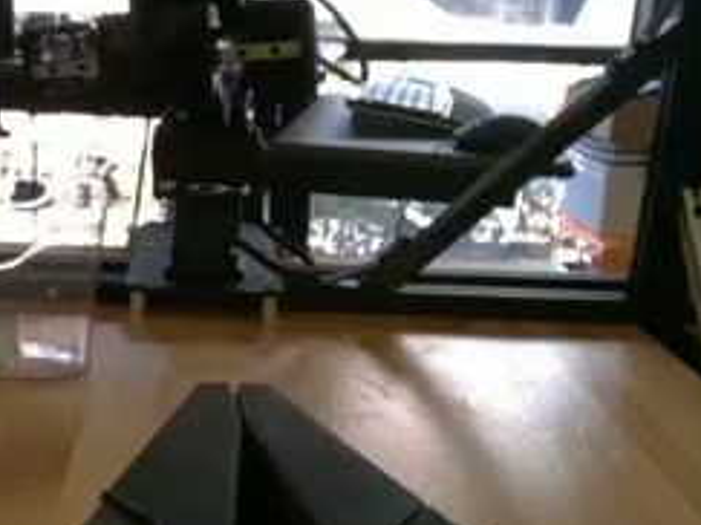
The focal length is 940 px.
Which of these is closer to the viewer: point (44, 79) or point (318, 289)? Point (44, 79).
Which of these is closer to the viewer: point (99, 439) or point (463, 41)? Point (99, 439).
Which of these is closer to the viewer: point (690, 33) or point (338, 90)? Point (690, 33).
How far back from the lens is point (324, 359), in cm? 70.0 centimetres.
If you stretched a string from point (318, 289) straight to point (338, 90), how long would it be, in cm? 81.5 centimetres.
